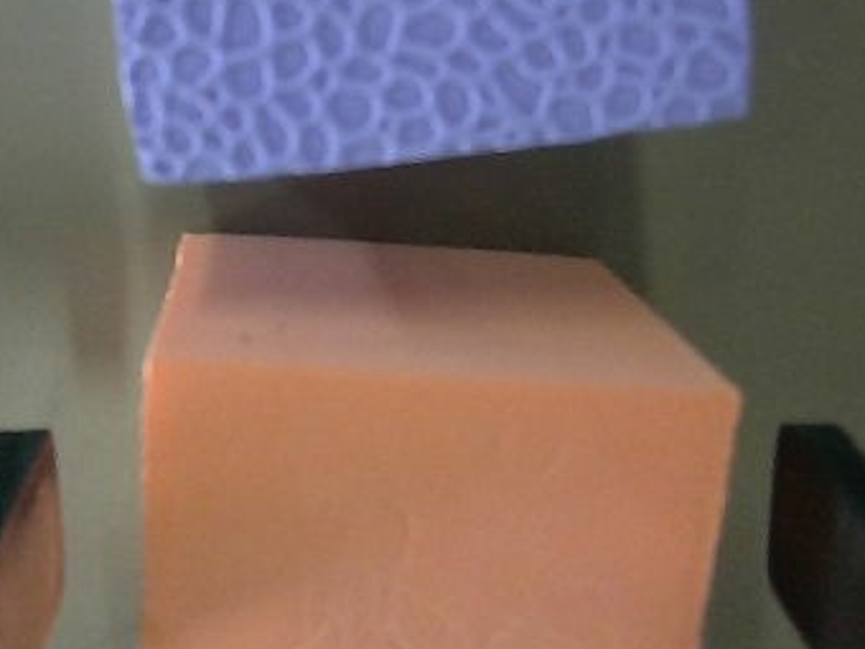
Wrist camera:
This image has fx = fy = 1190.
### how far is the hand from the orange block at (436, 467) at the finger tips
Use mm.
Around 39mm, I'd say.

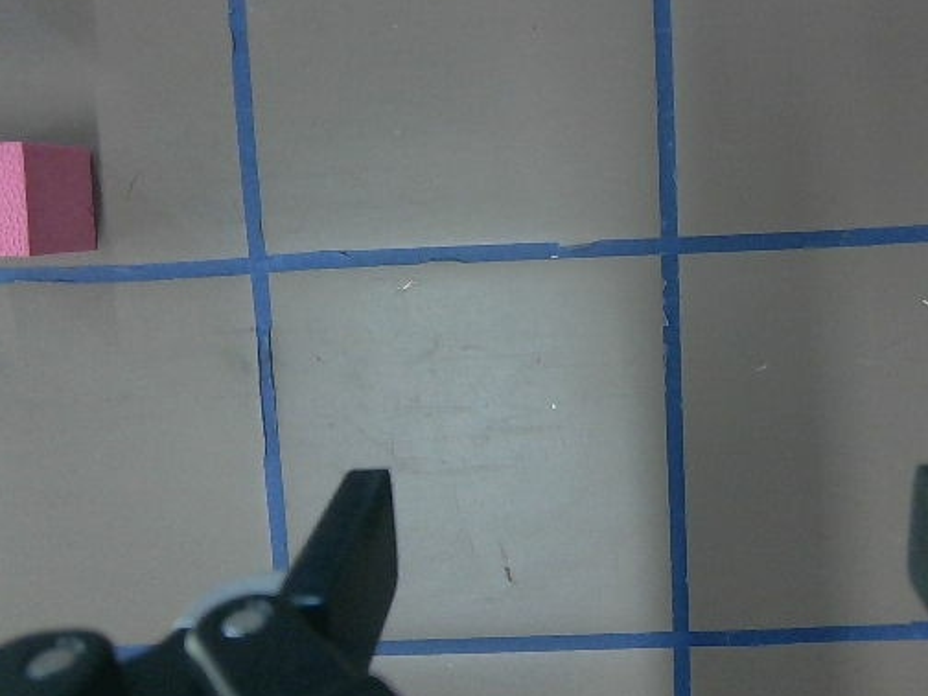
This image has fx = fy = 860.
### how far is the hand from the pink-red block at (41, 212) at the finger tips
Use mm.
Around 435mm, I'd say.

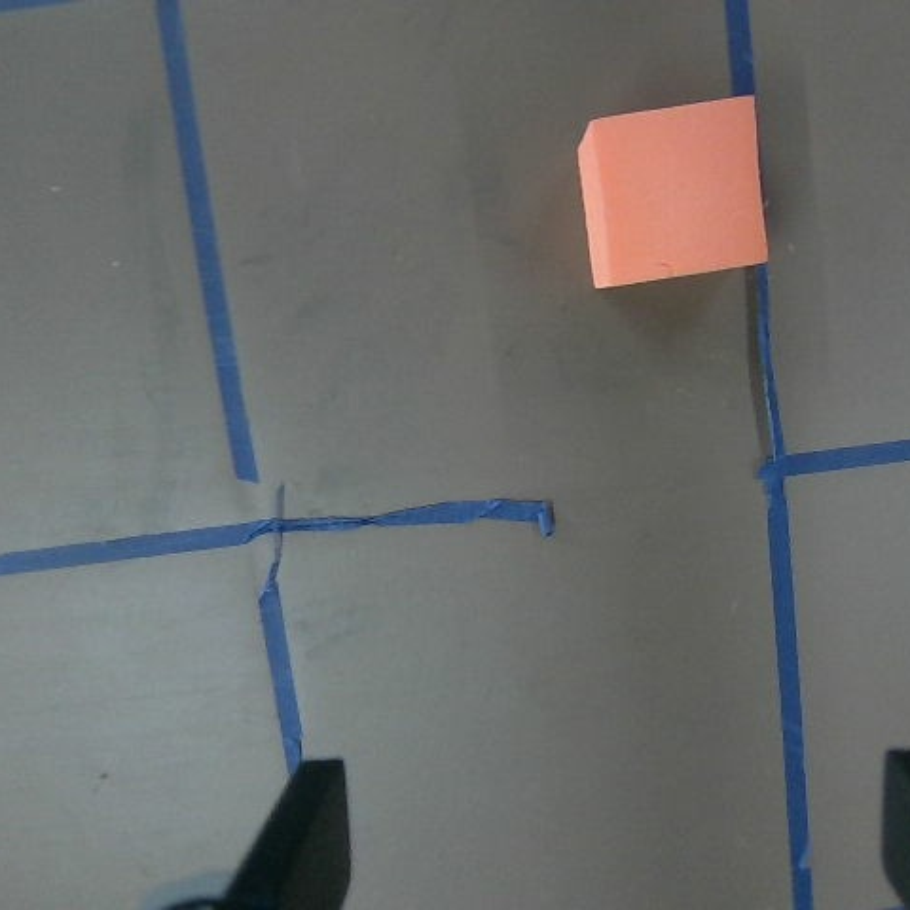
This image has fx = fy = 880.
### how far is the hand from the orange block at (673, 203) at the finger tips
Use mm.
Around 229mm, I'd say.

